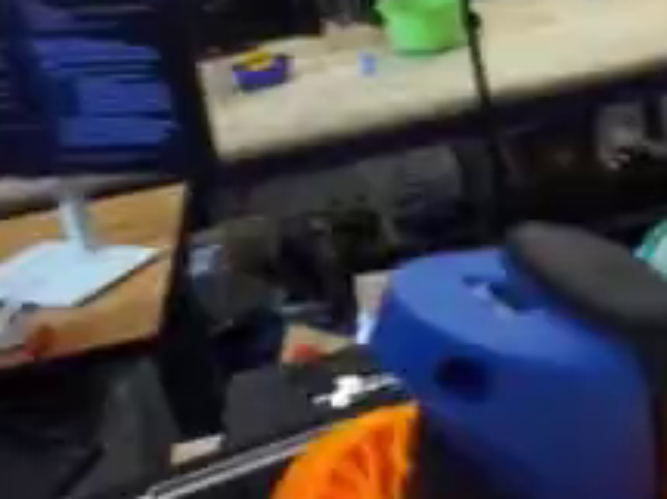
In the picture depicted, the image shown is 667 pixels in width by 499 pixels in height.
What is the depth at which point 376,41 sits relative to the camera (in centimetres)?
273.4

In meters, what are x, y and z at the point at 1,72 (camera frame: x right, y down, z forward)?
(-0.420, -0.225, 1.583)

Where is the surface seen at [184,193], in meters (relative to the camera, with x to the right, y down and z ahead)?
(-0.232, -0.087, 1.902)

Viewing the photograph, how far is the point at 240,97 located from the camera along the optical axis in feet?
8.13

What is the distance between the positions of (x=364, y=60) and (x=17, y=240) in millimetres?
998

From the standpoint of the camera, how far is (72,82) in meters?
1.55

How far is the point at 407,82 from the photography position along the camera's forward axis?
2328 mm

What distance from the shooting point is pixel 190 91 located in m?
1.50

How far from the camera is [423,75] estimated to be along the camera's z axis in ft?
7.72

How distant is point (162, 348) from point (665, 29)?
132.8 cm

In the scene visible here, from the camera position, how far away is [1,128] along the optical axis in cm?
161.7

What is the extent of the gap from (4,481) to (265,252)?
1.69 meters

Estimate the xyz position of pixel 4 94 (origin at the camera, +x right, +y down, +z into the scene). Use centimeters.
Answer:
(-42.0, -19.9, 159.4)

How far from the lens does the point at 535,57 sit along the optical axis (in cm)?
229.8

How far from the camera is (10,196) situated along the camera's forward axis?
80.76 inches

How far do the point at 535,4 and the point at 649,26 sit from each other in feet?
1.46
